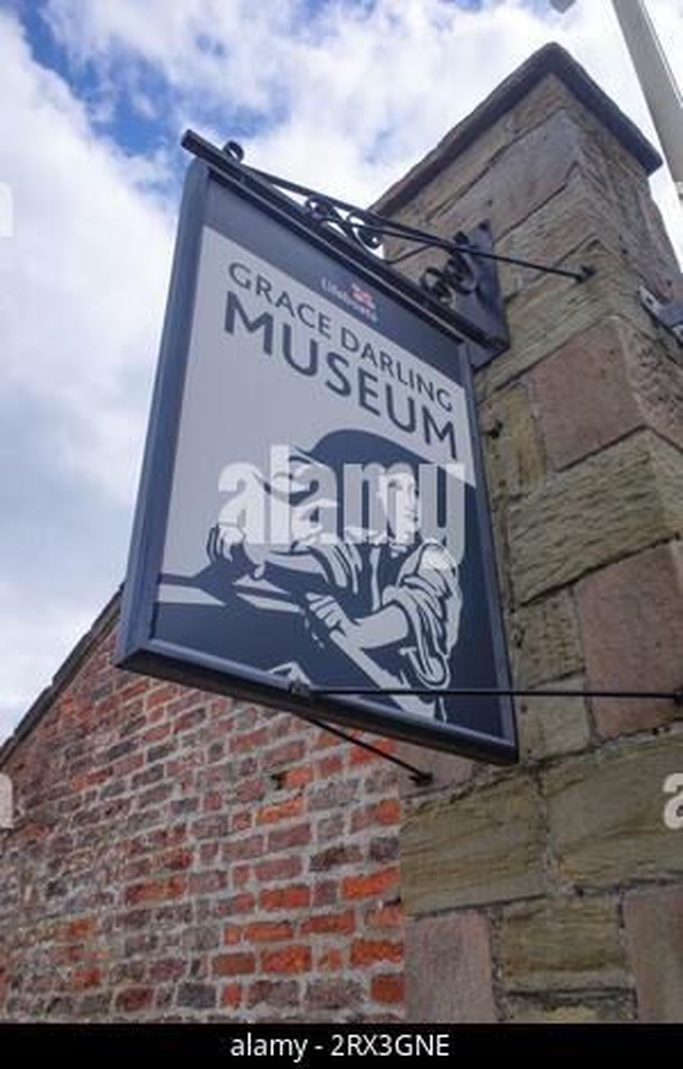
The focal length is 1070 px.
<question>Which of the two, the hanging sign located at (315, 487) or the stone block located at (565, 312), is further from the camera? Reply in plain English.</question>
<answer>Of the hanging sign located at (315, 487) and the stone block located at (565, 312), the one with the larger depth is the stone block.</answer>
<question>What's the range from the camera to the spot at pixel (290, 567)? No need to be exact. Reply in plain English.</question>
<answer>The spot at pixel (290, 567) appears at a camera distance of 1.8 m.</answer>
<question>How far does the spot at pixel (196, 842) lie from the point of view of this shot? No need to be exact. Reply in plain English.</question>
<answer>The distance from the camera to the spot at pixel (196, 842) is 3.3 m.</answer>
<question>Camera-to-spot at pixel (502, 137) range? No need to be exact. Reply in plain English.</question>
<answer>The camera is separated from the spot at pixel (502, 137) by 2.9 m.</answer>
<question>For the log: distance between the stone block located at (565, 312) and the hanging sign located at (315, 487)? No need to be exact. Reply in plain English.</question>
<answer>The distance from the stone block located at (565, 312) to the hanging sign located at (315, 487) is 0.9 m.</answer>
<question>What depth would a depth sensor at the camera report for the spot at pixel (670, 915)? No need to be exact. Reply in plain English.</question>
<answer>Looking through the camera, the spot at pixel (670, 915) is about 1.8 m away.</answer>
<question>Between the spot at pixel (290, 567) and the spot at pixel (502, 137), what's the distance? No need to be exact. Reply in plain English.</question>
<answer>Between the spot at pixel (290, 567) and the spot at pixel (502, 137), the distance is 1.7 m.</answer>
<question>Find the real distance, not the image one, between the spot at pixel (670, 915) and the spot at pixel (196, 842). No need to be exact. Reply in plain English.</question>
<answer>As the crow flies, the spot at pixel (670, 915) to the spot at pixel (196, 842) is 1.9 m.</answer>
